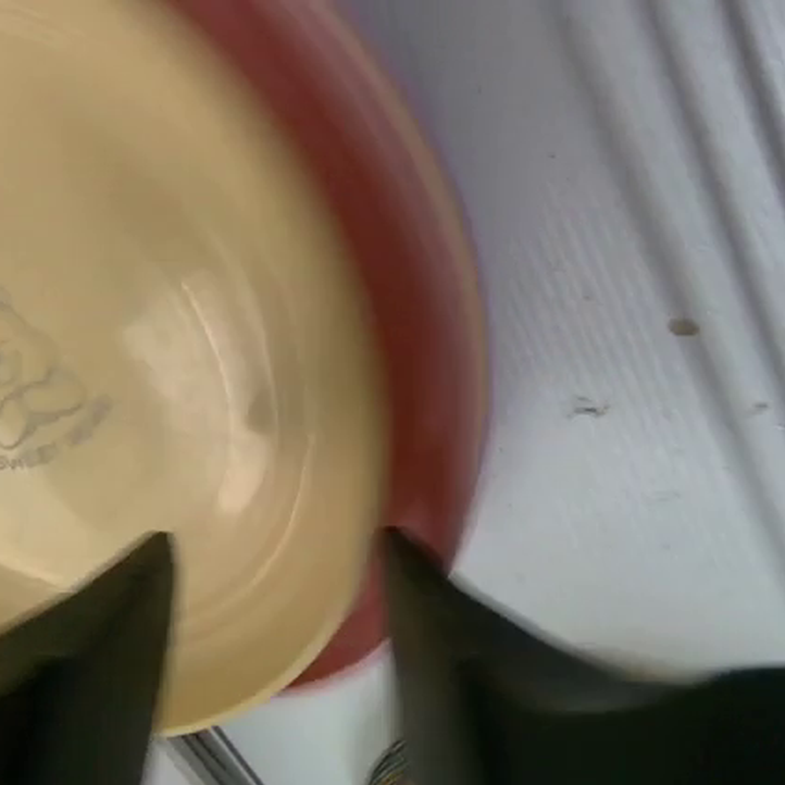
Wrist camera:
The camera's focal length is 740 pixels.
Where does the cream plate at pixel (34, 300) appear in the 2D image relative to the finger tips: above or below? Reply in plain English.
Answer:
The cream plate at pixel (34, 300) appears above the finger tips in the 2D image.
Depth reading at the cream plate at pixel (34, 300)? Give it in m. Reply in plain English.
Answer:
The camera is separated from the cream plate at pixel (34, 300) by 0.172 m.
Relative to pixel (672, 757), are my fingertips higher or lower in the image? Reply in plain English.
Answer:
In the image, the fingertips appear higher than pixel (672, 757).
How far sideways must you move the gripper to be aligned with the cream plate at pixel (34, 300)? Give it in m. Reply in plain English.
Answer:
The sideways correction needed to align the end effector with the cream plate at pixel (34, 300) is 0.056 m to the left.
